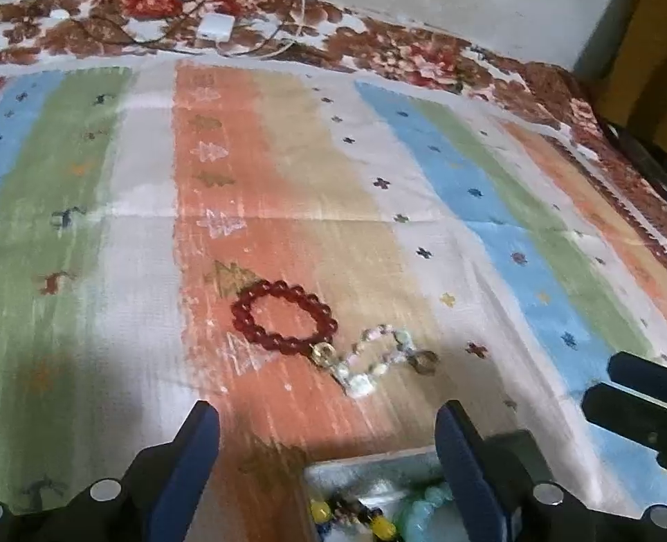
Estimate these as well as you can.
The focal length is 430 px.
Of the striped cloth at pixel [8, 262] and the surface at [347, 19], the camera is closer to the striped cloth at pixel [8, 262].
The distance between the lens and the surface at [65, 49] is 577 mm.
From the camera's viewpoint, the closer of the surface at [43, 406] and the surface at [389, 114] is the surface at [43, 406].
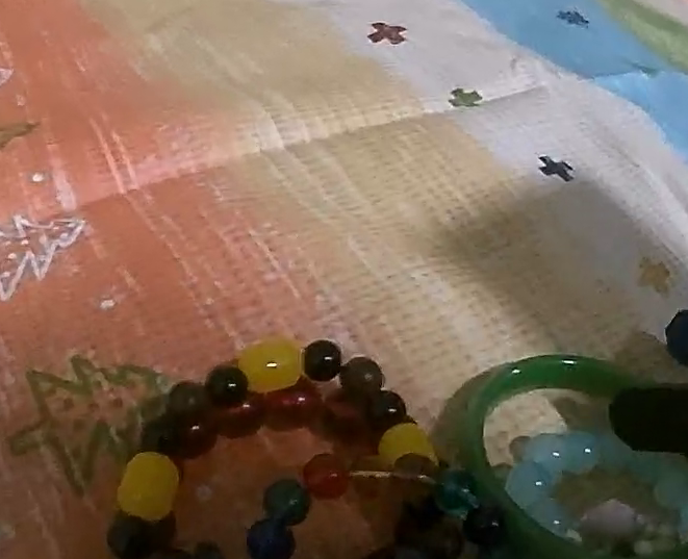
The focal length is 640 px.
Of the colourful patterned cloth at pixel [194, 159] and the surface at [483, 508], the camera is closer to the surface at [483, 508].
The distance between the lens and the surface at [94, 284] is 174 mm.
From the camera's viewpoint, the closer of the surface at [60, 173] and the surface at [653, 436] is the surface at [653, 436].
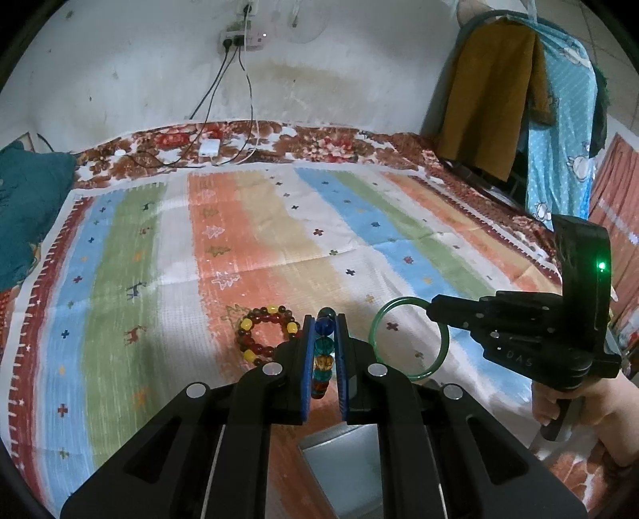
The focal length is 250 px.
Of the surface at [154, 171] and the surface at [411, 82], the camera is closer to the surface at [154, 171].
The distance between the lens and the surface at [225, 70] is 659 mm.
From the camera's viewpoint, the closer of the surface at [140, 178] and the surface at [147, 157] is the surface at [140, 178].
